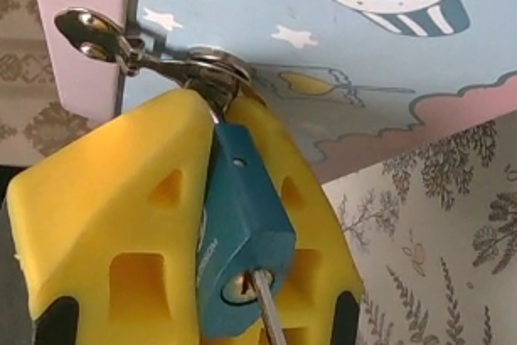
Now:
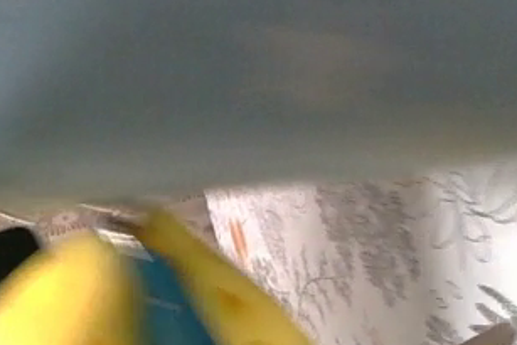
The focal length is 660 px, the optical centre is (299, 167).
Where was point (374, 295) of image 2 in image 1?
[429, 206]
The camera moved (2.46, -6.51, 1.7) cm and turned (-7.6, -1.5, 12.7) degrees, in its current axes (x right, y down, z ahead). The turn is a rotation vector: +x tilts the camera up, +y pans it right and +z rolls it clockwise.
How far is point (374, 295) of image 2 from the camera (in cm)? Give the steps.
Same point in image 1: (429, 206)
Lens distortion: small
Corrected for the turn = (429, 206) rotated by (7.6, 1.5, -12.7) degrees = (443, 87)
Parallax in y = 87 - 295 = -208 px
Pixels from centre = 87 - 167 = -80 px
Depth = (focal length * move down - pixels from centre * move ahead) / parallax = (660 * (-6.51) - (-80) * 1.7) / (-208) = (-4296.6 - (-136)) / (-208) = -4160.6 / (-208) = 20.0 cm
